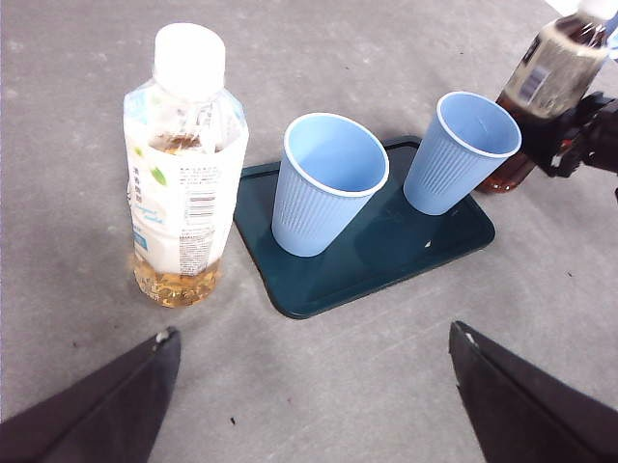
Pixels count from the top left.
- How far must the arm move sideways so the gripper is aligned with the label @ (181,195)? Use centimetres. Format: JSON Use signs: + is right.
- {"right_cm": -7.1}
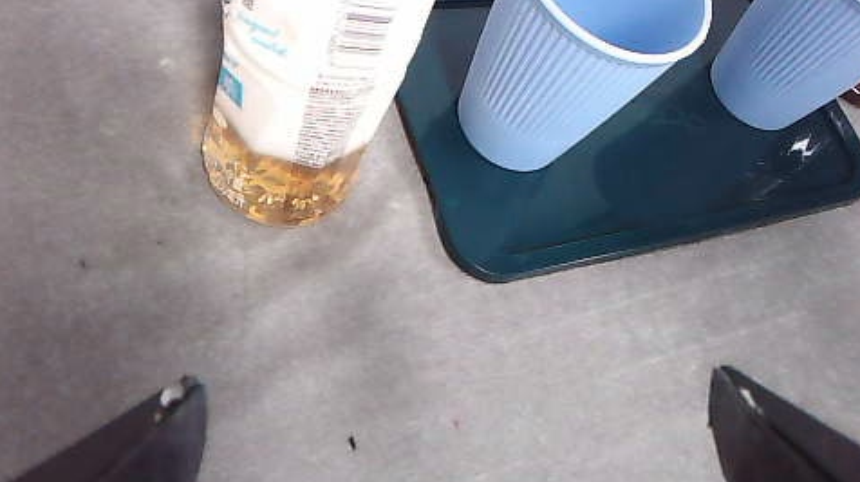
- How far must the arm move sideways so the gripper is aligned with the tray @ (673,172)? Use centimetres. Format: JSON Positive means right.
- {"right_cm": 10.7}
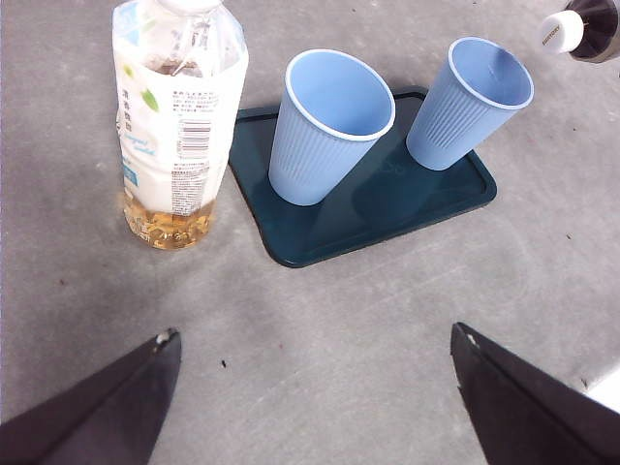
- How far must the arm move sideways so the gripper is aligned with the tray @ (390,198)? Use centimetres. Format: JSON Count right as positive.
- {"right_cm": 6.8}
